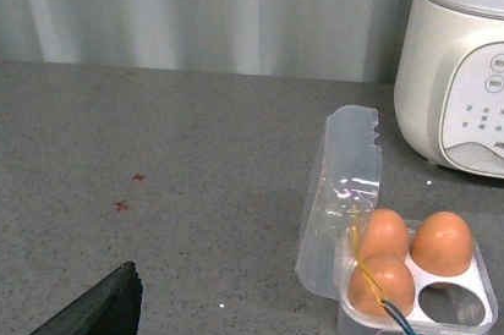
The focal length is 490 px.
Operator: What sign is the egg at 441,250's horizontal offset from centre if rightward counts as positive, positive or negative?
Robot: positive
Operator: Within the frame, could more equal-width items be lined up side by side to the left of the egg at 441,250 than to its right?
Robot: yes
Operator: Would swinging the camera right bring the box at 455,314 closer to the middle of the image?
Robot: yes
Operator: Is the box at 455,314's pixel x-coordinate greater than half the image width?
Robot: yes
